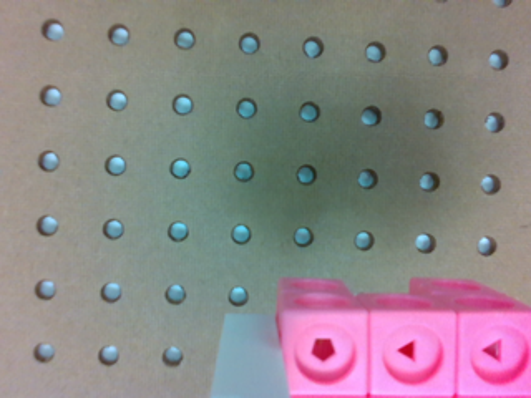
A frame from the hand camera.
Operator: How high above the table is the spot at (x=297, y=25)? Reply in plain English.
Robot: It's 0.0 in up.
